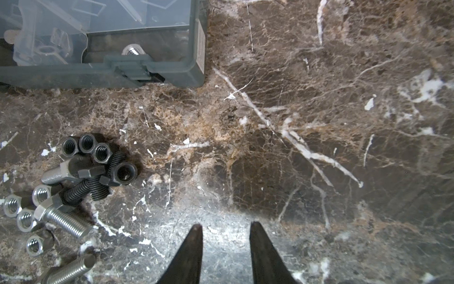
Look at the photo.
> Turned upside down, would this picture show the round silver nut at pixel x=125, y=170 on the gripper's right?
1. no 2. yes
2
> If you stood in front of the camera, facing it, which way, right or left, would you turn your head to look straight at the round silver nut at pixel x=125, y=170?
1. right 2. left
1
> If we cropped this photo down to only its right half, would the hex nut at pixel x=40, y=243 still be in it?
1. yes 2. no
2
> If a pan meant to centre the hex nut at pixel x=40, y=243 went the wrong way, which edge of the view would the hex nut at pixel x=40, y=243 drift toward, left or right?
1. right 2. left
2
